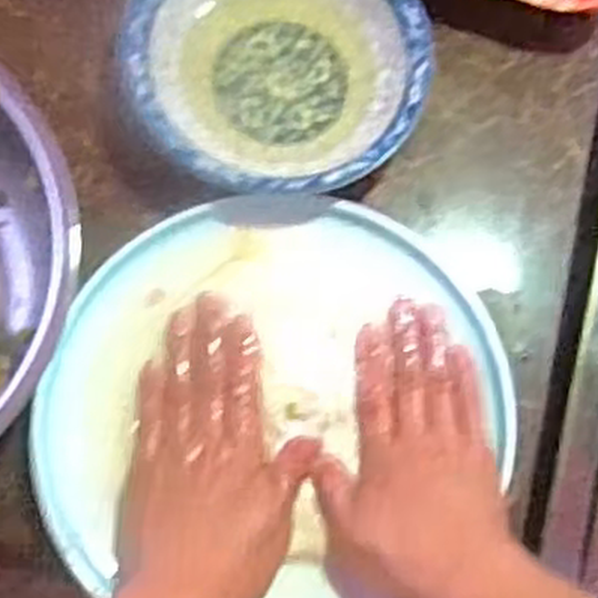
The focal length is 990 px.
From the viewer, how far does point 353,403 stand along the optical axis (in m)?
0.56

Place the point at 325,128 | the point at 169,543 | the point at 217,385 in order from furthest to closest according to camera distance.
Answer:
the point at 325,128 > the point at 217,385 > the point at 169,543

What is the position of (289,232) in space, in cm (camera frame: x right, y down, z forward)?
(-0.5, -3.8, 57.3)

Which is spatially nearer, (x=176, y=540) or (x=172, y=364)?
(x=176, y=540)

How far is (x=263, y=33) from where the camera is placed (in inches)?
24.51

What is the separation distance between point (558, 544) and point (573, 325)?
14.2cm

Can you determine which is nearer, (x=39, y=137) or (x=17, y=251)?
(x=39, y=137)

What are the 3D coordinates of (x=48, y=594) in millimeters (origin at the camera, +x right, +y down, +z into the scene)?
(-134, 161, 553)

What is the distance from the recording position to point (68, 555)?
20.75 inches

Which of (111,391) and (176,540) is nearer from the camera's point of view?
(176,540)

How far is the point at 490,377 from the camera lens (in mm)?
558

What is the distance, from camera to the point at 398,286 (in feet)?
1.90

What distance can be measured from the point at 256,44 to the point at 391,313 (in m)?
0.19

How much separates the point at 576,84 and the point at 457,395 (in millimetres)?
233

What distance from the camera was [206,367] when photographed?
0.55 m

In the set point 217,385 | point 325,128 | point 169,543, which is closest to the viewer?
point 169,543

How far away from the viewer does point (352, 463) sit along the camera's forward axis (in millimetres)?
551

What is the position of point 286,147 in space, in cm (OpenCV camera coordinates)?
(-0.7, -9.1, 60.2)

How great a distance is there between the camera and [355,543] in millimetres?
514

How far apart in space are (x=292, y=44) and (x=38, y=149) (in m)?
0.19

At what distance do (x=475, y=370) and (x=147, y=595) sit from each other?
217 millimetres

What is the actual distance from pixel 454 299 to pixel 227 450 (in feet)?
0.52

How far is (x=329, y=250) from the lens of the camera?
22.69 inches
